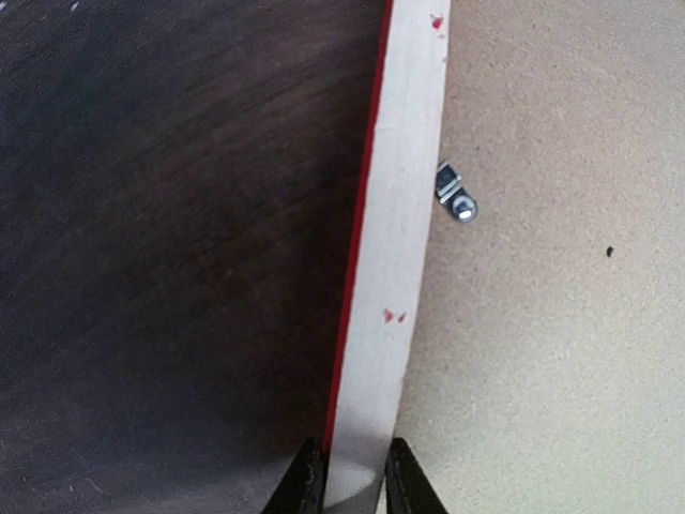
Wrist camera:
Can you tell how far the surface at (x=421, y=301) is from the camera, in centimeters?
The depth is 9.1cm.

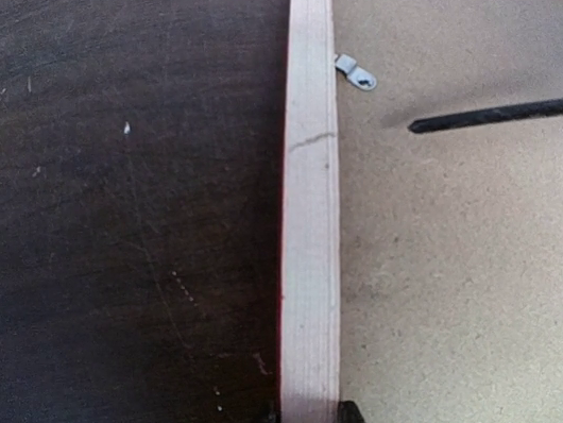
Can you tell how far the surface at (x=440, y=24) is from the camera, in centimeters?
The depth is 12.8cm.

